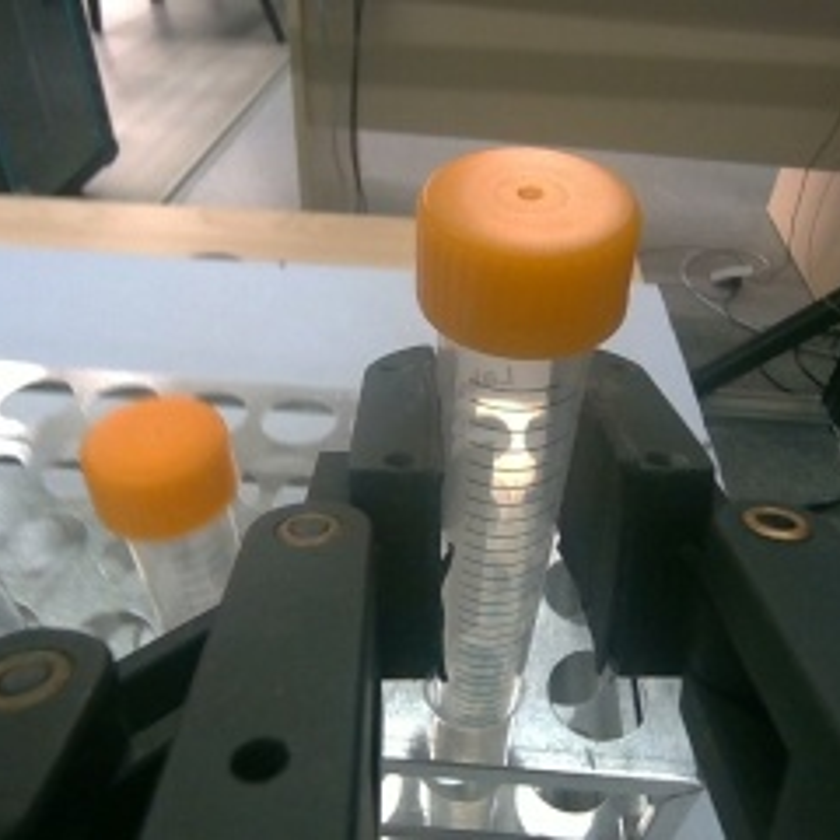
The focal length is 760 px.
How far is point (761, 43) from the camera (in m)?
1.29
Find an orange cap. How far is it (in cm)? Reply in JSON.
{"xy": [530, 215], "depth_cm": 6.9}
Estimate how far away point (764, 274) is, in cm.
180.4
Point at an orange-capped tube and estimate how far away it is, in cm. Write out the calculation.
Pixel: (159, 449)
Edges: (116, 533), (235, 473)
Apparent size = sqrt((235 - 116)^2 + (533 - 473)^2) = 133 px
True size: about 1.9 cm
Depth = focal length * true size / apparent size = 760 * 1.9 / 133 = 10.9 cm
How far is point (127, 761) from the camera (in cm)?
6.1
